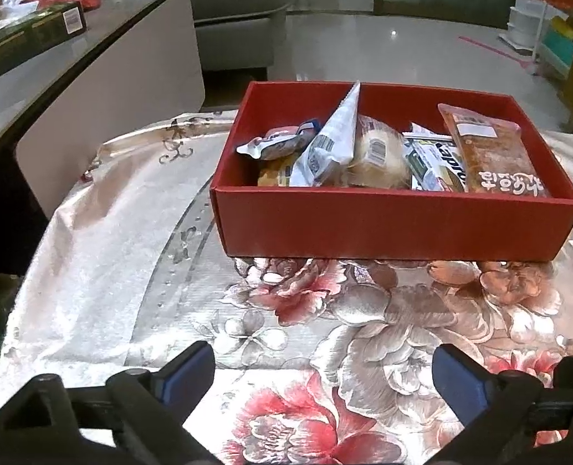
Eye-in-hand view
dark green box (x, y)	<18, 45>
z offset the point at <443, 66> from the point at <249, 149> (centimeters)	92
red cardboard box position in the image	<390, 223>
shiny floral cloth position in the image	<264, 310>
